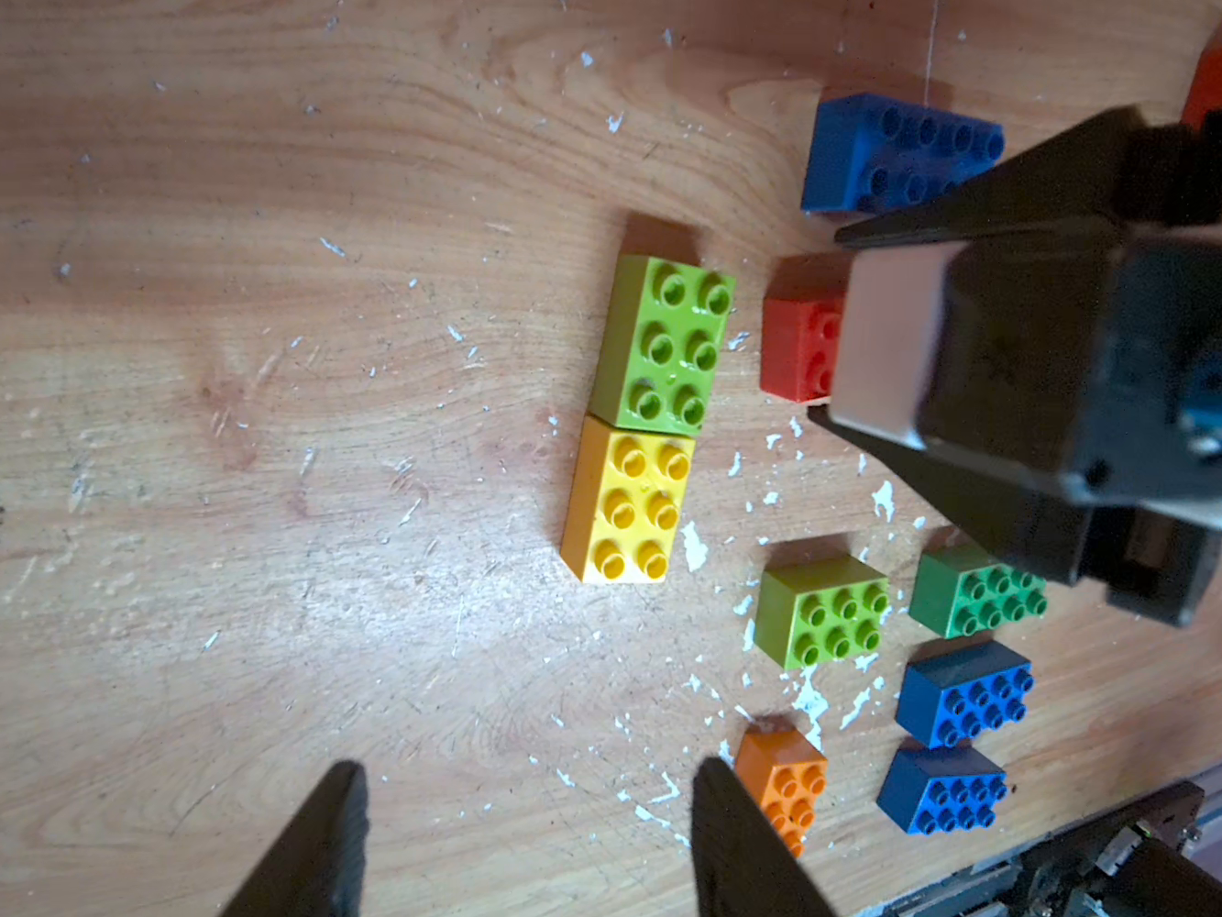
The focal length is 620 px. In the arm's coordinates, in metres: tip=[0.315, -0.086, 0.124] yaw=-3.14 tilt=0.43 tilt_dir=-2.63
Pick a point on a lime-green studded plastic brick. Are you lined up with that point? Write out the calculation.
Lime-green studded plastic brick: pixel (668, 302)
Where the gripper would land: (398, 526)
Gap right in the image: about 0.079 m
Gap up in the image: about 0.064 m
Image right, in the arm's axes = (cos(yaw), sin(yaw)) = (cos(-3.14), sin(-3.14)) = (-1.000, -0.002)
Image up, in the arm's axes = (-sin(yaw), cos(yaw)) = (0.002, -1.000)
Move = gap right * image right + gap up * image up = 0.079 * (-1.000, -0.002) + 0.064 * (0.002, -1.000) = (-0.079, -0.064) m
New position = tip + move = (0.315, -0.086) + (-0.079, -0.064) = (0.236, -0.150) m
Length of the move = sqrt((-0.079)^2 + (-0.064)^2) = 0.102 m
Lined up (within 0.02 m)? 0.102 >= 0.02, so no
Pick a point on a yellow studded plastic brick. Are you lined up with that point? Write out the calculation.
Yellow studded plastic brick: pixel (632, 469)
Where the gripper would land: (398, 526)
Gap right in the image: about 0.070 m
Gap up in the image: about 0.015 m
Image right, in the arm's axes = (cos(yaw), sin(yaw)) = (cos(-3.14), sin(-3.14)) = (-1.000, -0.002)
Image up, in the arm's axes = (-sin(yaw), cos(yaw)) = (0.002, -1.000)
Move = gap right * image right + gap up * image up = 0.070 * (-1.000, -0.002) + 0.015 * (0.002, -1.000) = (-0.070, -0.015) m
New position = tip + move = (0.315, -0.086) + (-0.070, -0.015) = (0.245, -0.101) m
Length of the move = sqrt((-0.070)^2 + (-0.015)^2) = 0.072 m
Lined up (within 0.02 m)? 0.072 >= 0.02, so no
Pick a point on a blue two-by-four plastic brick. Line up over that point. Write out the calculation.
Blue two-by-four plastic brick: pixel (962, 695)
Where the gripper would land: (398, 526)
Gap right in the image: about 0.256 m
Gap up in the image: about -0.110 m
Image right, in the arm's axes = (cos(yaw), sin(yaw)) = (cos(-3.14), sin(-3.14)) = (-1.000, -0.002)
Image up, in the arm's axes = (-sin(yaw), cos(yaw)) = (0.002, -1.000)
Move = gap right * image right + gap up * image up = 0.256 * (-1.000, -0.002) + (-0.110) * (0.002, -1.000) = (-0.256, 0.109) m
New position = tip + move = (0.315, -0.086) + (-0.256, 0.109) = (0.059, 0.023) m
Length of the move = sqrt((-0.256)^2 + 0.109^2) = 0.278 m
Already lined up (within 0.02 m)? 0.278 >= 0.02, so no
